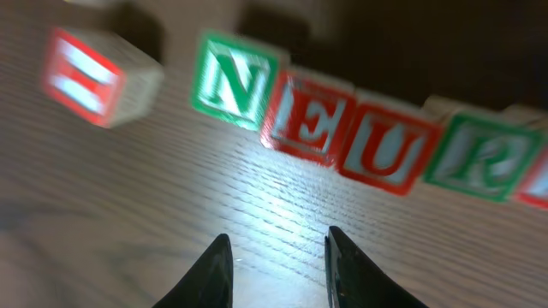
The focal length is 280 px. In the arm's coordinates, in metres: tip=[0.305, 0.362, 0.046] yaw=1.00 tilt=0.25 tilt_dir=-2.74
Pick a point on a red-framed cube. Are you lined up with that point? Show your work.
Red-framed cube: at (312, 101)
Spot straight below the gripper: (293, 189)
Gap right in the picture ≈ 0.011 m
Gap up in the picture ≈ 0.050 m
Picture right, in the arm's axes = (cos(yaw), sin(yaw)) = (cos(1.00), sin(1.00)) = (0.540, 0.841)
Picture up, in the arm's axes = (-sin(yaw), cos(yaw)) = (-0.841, 0.540)
Move = gap right × picture right + gap up × picture up = 0.011 × (0.540, 0.841) + 0.050 × (-0.841, 0.540) = (-0.036, 0.036) m
New position = tip + move = (0.305, 0.362) + (-0.036, 0.036) = (0.269, 0.398) m
Length of the move = √((-0.036)² + 0.036²) = 0.051 m
Lined up (within 0.02 m)? 0.051 ≥ 0.02, so no
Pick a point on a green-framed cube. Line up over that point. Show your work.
Green-framed cube: at (488, 150)
Spot straight below the gripper: (293, 189)
Gap right in the picture ≈ 0.070 m
Gap up in the picture ≈ 0.035 m
Picture right, in the arm's axes = (cos(yaw), sin(yaw)) = (cos(1.00), sin(1.00)) = (0.540, 0.841)
Picture up, in the arm's axes = (-sin(yaw), cos(yaw)) = (-0.841, 0.540)
Move = gap right × picture right + gap up × picture up = 0.070 × (0.540, 0.841) + 0.035 × (-0.841, 0.540) = (0.008, 0.078) m
New position = tip + move = (0.305, 0.362) + (0.008, 0.078) = (0.313, 0.440) m
Length of the move = √(0.008² + 0.078²) = 0.078 m
Lined up before moving (within 0.02 m)? 0.078 ≥ 0.02, so no
